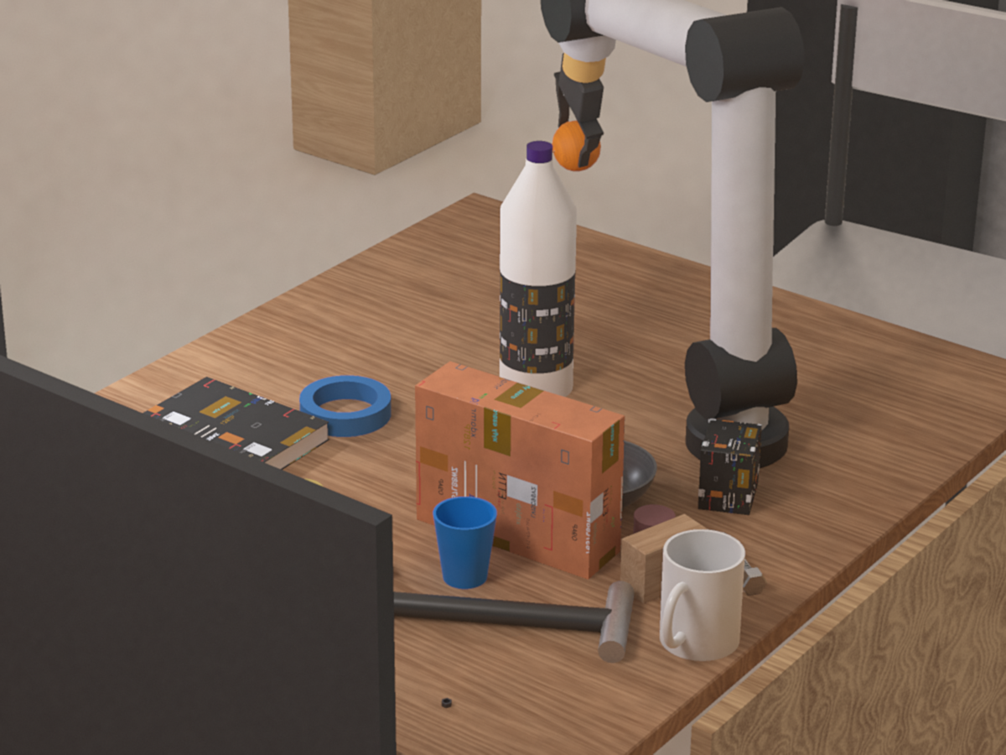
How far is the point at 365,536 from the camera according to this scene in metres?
1.89

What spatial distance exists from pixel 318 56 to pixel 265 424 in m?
2.47

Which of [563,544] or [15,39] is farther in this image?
[15,39]

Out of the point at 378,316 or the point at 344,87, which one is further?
the point at 344,87

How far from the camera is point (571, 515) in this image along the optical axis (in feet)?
8.51

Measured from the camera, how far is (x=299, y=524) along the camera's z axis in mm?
1929

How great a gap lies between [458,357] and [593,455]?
53.8cm

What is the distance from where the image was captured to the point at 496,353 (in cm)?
306.6

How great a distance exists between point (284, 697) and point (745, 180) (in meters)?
0.93

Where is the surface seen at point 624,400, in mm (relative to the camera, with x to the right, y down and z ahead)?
(144, 27, 2962)

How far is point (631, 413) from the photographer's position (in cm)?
293.5

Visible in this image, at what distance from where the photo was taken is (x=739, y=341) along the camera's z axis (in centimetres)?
277.0

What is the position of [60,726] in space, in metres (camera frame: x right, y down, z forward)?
(-0.396, 0.312, 2.237)

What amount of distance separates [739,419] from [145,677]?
2.996 ft

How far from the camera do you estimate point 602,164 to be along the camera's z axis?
17.405ft

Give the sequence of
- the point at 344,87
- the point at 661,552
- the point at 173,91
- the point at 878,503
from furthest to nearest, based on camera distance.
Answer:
the point at 173,91, the point at 344,87, the point at 878,503, the point at 661,552

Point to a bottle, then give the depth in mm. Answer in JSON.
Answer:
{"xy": [538, 277], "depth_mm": 2876}

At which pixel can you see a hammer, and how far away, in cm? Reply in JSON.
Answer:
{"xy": [531, 615], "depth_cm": 252.1}

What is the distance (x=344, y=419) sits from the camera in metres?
2.87
